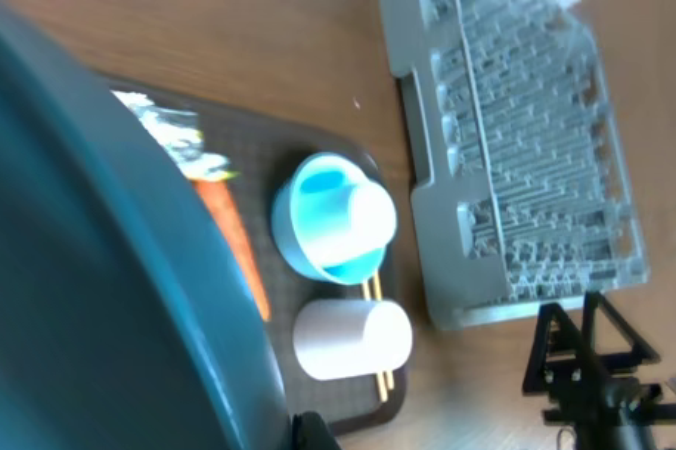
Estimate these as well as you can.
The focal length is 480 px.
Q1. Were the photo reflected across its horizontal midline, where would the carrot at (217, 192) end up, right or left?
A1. left

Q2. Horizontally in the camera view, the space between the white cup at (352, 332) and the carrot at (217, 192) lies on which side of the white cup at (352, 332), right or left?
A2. left

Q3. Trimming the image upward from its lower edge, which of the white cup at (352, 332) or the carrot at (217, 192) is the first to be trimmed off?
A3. the white cup

